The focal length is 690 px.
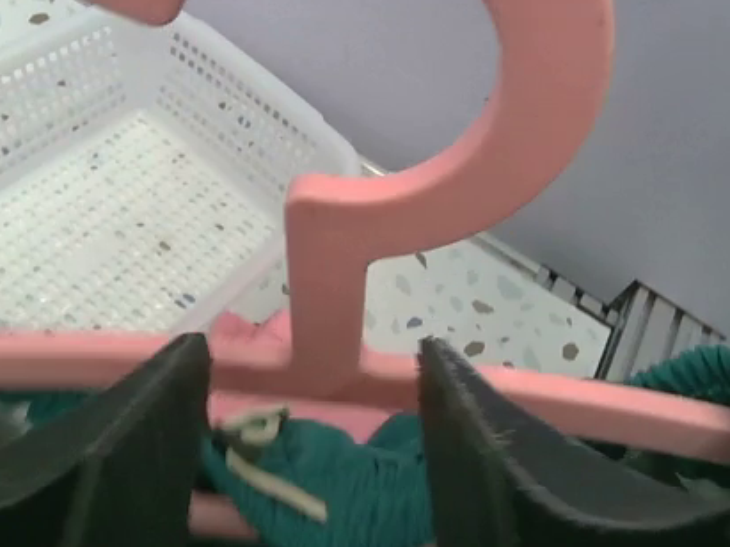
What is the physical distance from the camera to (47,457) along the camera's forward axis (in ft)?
0.269

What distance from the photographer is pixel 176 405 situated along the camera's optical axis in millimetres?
114

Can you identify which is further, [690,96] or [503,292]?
[503,292]

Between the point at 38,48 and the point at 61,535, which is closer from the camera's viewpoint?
the point at 61,535

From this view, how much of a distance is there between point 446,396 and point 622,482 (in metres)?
0.036

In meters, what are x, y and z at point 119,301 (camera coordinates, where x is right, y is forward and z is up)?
(-0.193, 0.541, -0.021)

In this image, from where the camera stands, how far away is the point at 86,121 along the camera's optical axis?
1.965 feet

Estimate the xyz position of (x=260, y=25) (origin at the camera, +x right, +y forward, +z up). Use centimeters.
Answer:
(-10.5, 67.9, 24.9)

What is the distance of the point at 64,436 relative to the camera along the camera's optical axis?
0.293 ft

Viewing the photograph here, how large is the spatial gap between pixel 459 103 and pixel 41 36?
1.166 feet

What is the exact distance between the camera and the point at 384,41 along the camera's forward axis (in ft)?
2.024

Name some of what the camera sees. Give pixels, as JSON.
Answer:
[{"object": "drawstring", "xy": [258, 476]}]

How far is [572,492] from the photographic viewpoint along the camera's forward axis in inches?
2.77

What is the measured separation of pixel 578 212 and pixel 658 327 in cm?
13.5

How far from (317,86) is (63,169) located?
260 mm

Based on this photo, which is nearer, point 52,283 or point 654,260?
point 52,283

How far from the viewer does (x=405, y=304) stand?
23.96 inches

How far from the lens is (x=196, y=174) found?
61.7 centimetres
